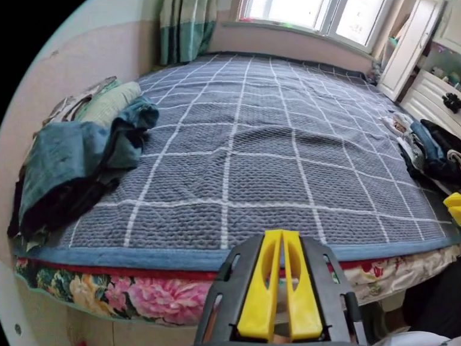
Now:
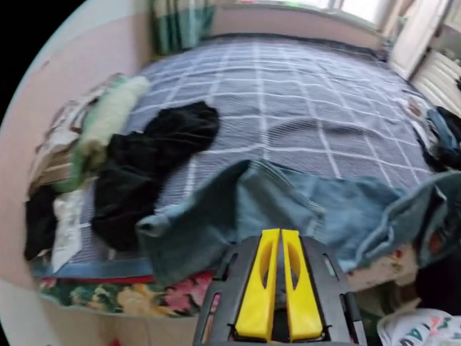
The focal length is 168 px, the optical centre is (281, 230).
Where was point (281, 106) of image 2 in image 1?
[256, 115]
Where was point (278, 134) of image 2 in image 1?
[247, 141]
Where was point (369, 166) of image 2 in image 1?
[344, 175]
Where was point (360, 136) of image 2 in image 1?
[338, 147]
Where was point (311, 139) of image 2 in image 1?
[281, 147]
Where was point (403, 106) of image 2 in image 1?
[388, 123]
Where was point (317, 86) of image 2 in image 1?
[298, 101]
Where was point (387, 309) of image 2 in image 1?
[370, 335]
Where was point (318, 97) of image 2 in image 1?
[297, 110]
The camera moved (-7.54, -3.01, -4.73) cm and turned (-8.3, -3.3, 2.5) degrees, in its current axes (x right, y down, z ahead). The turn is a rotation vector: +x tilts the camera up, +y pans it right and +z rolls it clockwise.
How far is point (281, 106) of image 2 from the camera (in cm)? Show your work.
Same point in image 1: (256, 115)
Lens distortion: too large to triangulate
Depth by eye: about 49.7 cm
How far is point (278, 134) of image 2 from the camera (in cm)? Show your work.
Same point in image 1: (247, 141)
Lens distortion: too large to triangulate
Depth by eye: about 43.3 cm
